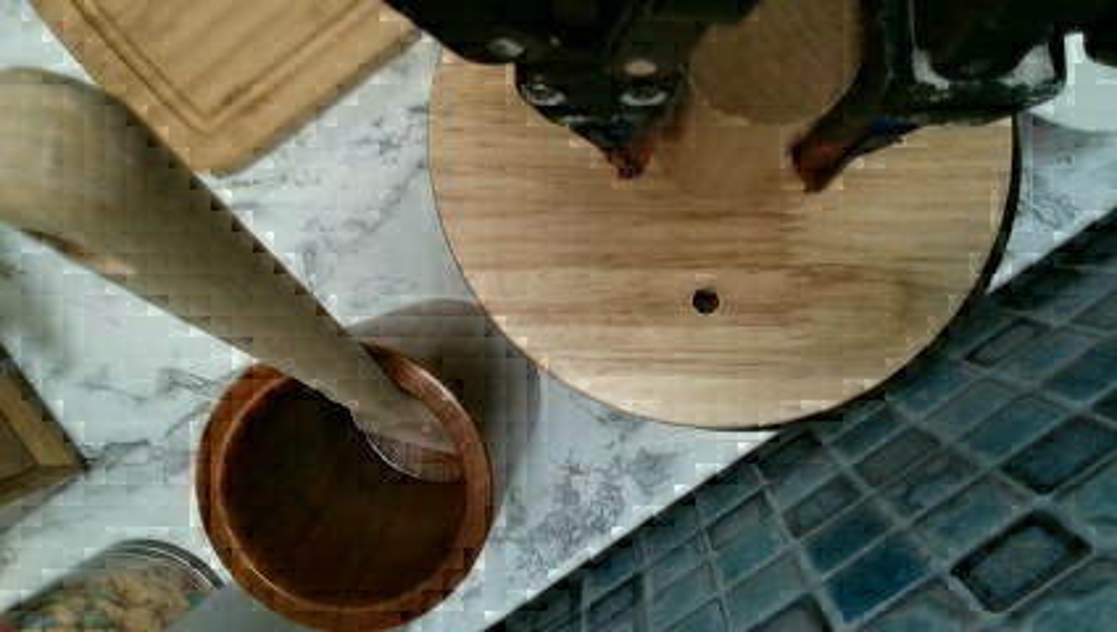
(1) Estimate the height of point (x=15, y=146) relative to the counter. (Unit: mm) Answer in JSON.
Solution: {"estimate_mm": 304}
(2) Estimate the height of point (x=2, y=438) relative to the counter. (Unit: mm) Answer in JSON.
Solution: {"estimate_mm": 31}
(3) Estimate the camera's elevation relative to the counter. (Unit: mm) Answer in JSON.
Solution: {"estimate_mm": 380}
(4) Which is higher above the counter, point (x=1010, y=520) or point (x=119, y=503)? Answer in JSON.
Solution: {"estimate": "point (x=1010, y=520)"}
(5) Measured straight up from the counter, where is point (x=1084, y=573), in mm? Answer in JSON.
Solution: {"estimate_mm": 180}
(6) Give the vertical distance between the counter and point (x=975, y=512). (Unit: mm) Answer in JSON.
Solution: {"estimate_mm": 129}
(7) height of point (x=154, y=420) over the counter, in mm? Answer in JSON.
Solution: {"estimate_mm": 0}
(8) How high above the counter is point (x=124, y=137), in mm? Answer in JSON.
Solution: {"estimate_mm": 298}
